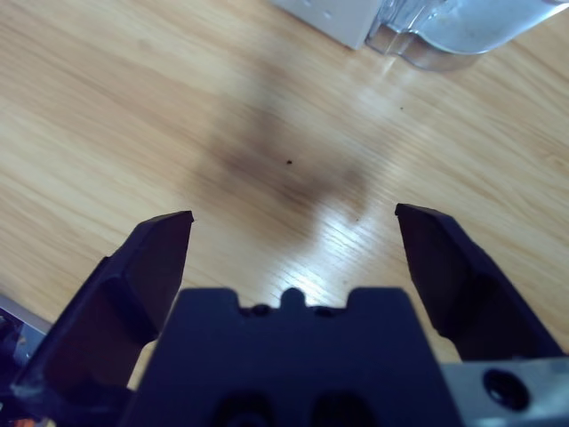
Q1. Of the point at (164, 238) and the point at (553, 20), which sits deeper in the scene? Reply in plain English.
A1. Farther: the point at (553, 20)

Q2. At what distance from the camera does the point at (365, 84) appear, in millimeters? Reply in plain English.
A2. Somewhere near 160 mm.

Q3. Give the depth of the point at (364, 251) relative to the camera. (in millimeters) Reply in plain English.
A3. It's about 178 mm away.

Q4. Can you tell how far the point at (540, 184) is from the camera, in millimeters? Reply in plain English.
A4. 165 mm from the camera.

